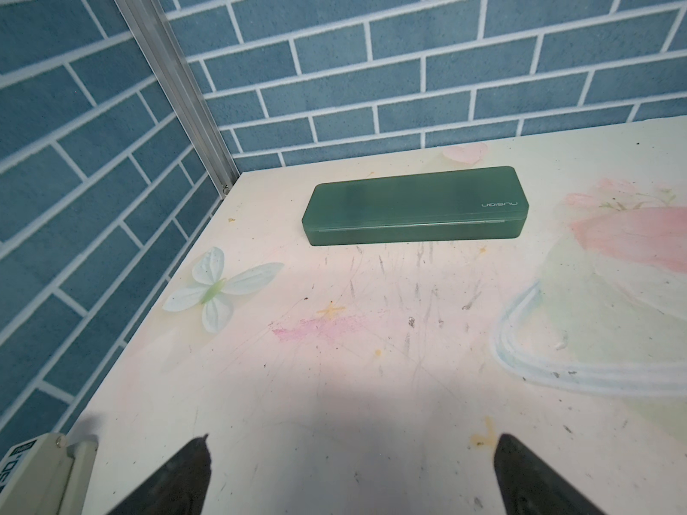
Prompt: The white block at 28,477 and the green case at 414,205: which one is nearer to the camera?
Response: Closer: the white block

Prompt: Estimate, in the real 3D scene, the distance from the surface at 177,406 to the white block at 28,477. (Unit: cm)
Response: Close to 7 centimetres.

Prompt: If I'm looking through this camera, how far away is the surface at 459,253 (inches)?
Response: Maybe 10 inches.

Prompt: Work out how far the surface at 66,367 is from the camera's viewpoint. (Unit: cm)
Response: Around 26 centimetres.

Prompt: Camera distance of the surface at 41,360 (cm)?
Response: Roughly 25 centimetres from the viewpoint.

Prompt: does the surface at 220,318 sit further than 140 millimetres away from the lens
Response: yes

